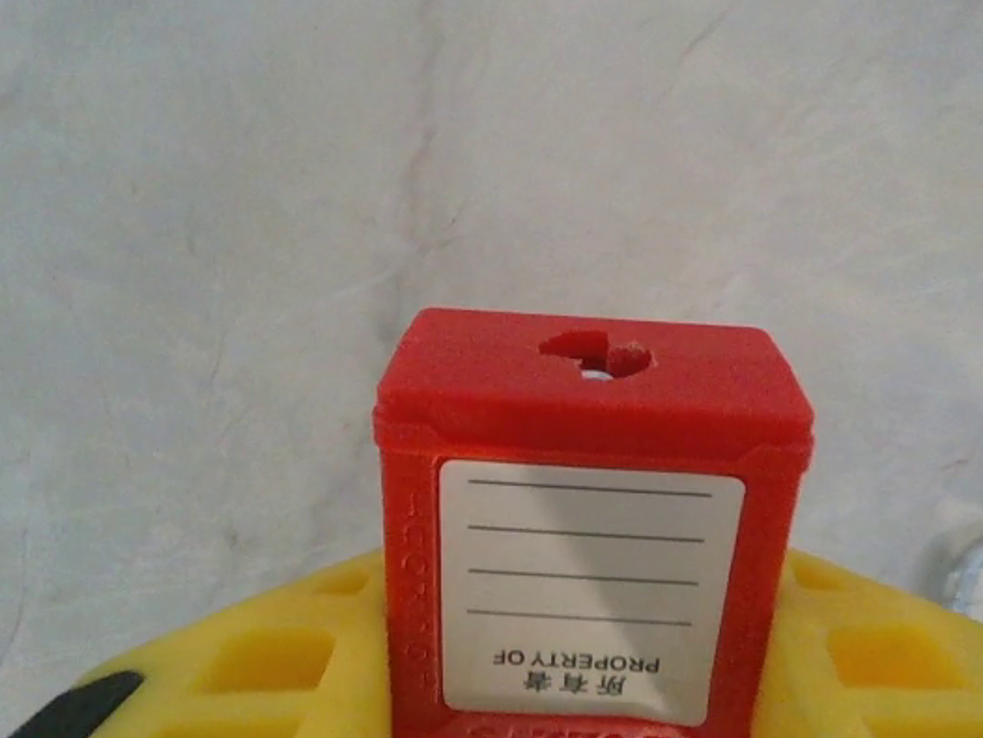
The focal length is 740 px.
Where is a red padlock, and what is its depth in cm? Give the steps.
Position in the image: (589, 520)
Endpoints: (385, 531), (785, 544)
Size in pixels = sqrt((785 - 385)^2 + (544 - 531)^2) = 400 px
Actual size: about 3.6 cm
Depth = focal length * actual size / size in pixels = 740 * 3.6 / 400 = 6.7 cm
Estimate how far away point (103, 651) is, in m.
0.18
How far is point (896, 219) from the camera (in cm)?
18.6
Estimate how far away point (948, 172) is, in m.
0.19
